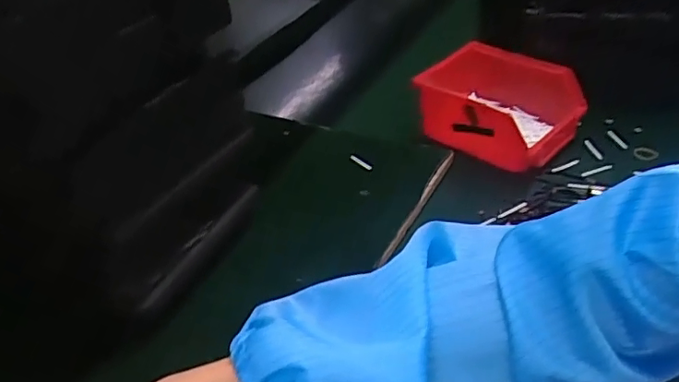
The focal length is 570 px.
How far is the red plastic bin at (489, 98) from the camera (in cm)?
57.7
